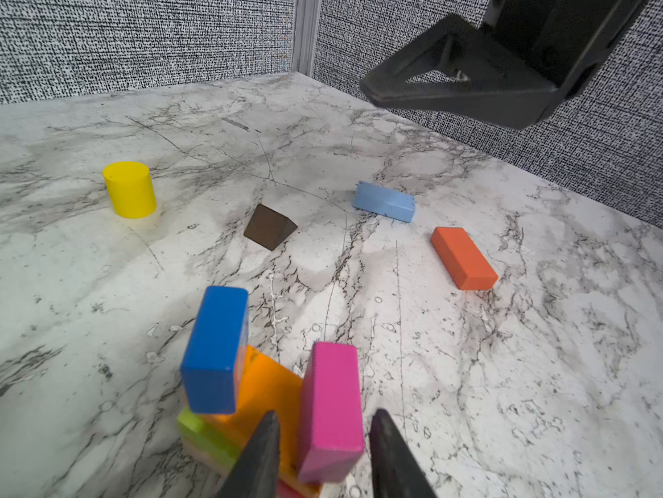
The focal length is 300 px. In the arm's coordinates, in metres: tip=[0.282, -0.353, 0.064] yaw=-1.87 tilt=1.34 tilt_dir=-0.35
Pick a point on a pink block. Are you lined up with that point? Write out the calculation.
Pink block: at (331, 406)
Going straight down, the gripper lands at: (322, 427)
Error right in the image ≈ 0.000 m
Error up in the image ≈ 0.000 m
Image right, in the arm's axes = (cos(yaw), sin(yaw)) = (cos(-1.87), sin(-1.87)) = (-0.295, -0.956)
Image up, in the arm's axes = (-sin(yaw), cos(yaw)) = (0.956, -0.295)
Move = error right × image right + error up × image up = 0.000 × (-0.295, -0.956) + 0.000 × (0.956, -0.295) = (0.000, 0.000) m
Target = tip + move = (0.282, -0.353) + (0.000, 0.000) = (0.282, -0.353) m
Length of the move = √(0.000² + 0.000²) = 0.000 m
Lined up (within 0.02 m)? 0.000 < 0.02, so yes
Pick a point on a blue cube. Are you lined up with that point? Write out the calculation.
Blue cube: at (215, 356)
Going straight down, the gripper lands at: (322, 427)
Error right in the image ≈ -0.035 m
Error up in the image ≈ 0.011 m
Image right, in the arm's axes = (cos(yaw), sin(yaw)) = (cos(-1.87), sin(-1.87)) = (-0.295, -0.956)
Image up, in the arm's axes = (-sin(yaw), cos(yaw)) = (0.956, -0.295)
Move = error right × image right + error up × image up = -0.035 × (-0.295, -0.956) + 0.011 × (0.956, -0.295) = (0.021, 0.030) m
Target = tip + move = (0.282, -0.353) + (0.021, 0.030) = (0.303, -0.323) m
Length of the move = √(0.021² + 0.030²) = 0.037 m
Lined up (within 0.02 m)? 0.037 ≥ 0.02, so no
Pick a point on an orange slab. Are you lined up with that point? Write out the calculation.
Orange slab: at (470, 270)
Going straight down, the gripper lands at: (322, 427)
Error right in the image ≈ 0.128 m
Error up in the image ≈ 0.133 m
Image right, in the arm's axes = (cos(yaw), sin(yaw)) = (cos(-1.87), sin(-1.87)) = (-0.295, -0.956)
Image up, in the arm's axes = (-sin(yaw), cos(yaw)) = (0.956, -0.295)
Move = error right × image right + error up × image up = 0.128 × (-0.295, -0.956) + 0.133 × (0.956, -0.295) = (0.089, -0.162) m
Target = tip + move = (0.282, -0.353) + (0.089, -0.162) = (0.371, -0.515) m
Length of the move = √(0.089² + (-0.162)²) = 0.185 m
Lined up (within 0.02 m)? 0.185 ≥ 0.02, so no
